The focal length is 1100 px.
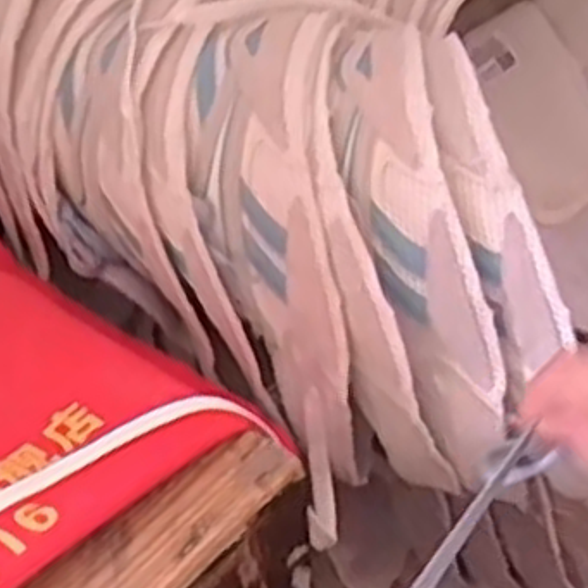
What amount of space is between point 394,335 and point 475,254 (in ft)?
0.17

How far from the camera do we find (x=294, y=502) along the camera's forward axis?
44.7 cm

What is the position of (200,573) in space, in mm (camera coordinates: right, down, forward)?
(-35, 105, 409)

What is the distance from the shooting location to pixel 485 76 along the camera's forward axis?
0.69m

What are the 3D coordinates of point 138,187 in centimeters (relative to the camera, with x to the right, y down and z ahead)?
(-7.4, -5.0, 52.9)

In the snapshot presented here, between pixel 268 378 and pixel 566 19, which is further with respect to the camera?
pixel 566 19

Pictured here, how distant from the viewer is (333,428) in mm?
530

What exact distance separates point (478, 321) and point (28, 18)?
26.6cm

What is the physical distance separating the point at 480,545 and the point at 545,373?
28.7 cm

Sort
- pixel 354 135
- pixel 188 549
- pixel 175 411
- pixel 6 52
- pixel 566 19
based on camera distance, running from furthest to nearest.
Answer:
1. pixel 566 19
2. pixel 6 52
3. pixel 354 135
4. pixel 175 411
5. pixel 188 549

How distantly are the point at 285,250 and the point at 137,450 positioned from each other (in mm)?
123

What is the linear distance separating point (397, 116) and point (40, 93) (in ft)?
0.60

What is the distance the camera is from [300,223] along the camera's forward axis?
0.50 metres

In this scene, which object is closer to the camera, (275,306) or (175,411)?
(175,411)

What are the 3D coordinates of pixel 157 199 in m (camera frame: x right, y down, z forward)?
(-0.065, -0.044, 0.527)

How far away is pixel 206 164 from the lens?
0.52 metres

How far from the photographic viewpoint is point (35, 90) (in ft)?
1.83

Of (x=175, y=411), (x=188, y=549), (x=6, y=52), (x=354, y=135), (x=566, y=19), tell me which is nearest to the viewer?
(x=188, y=549)

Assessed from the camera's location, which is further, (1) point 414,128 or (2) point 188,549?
(1) point 414,128

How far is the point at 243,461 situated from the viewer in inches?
17.24

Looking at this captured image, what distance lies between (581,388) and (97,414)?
19.4 centimetres

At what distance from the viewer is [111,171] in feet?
1.75

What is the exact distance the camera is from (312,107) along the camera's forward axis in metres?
0.51
